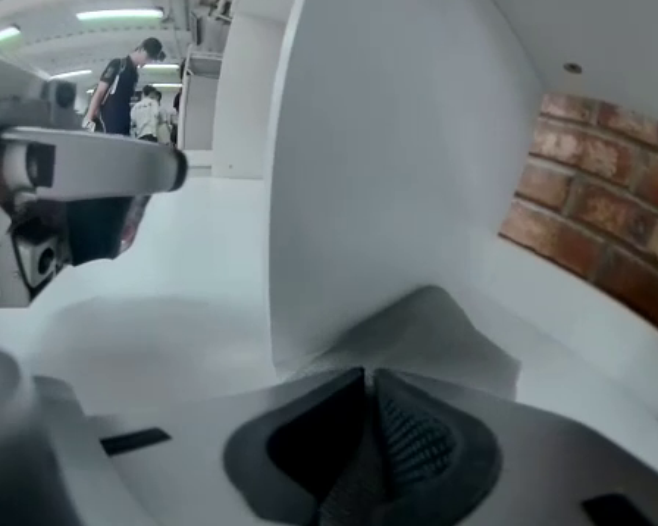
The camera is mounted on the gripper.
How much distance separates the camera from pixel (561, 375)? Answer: Approximately 10.9 cm.
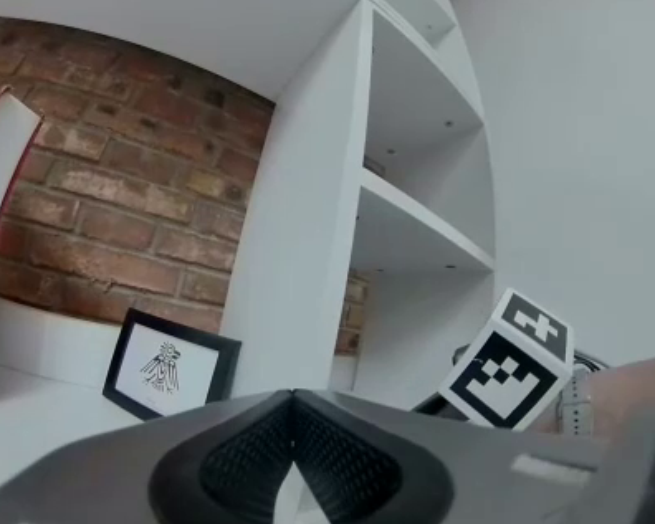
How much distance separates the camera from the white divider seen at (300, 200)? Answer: Approximately 20.4 cm.
